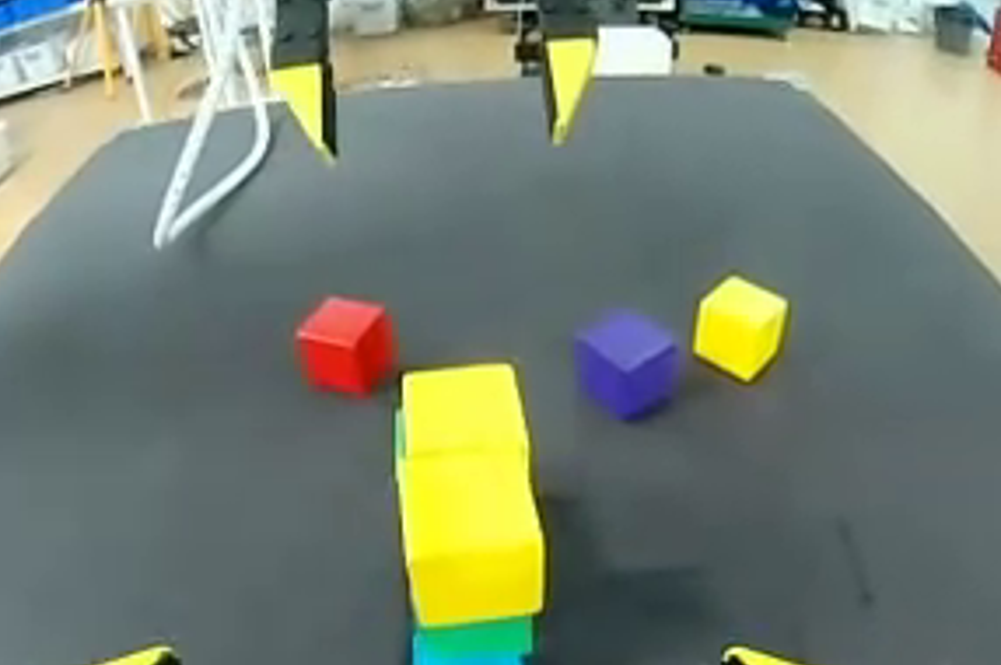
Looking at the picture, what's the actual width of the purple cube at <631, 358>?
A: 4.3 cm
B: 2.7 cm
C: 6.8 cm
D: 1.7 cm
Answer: A
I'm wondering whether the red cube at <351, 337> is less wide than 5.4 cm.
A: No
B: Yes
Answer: B
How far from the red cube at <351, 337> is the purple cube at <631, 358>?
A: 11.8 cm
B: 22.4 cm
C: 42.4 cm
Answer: A
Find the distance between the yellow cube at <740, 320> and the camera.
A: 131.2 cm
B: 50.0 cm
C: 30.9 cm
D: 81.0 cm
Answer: C
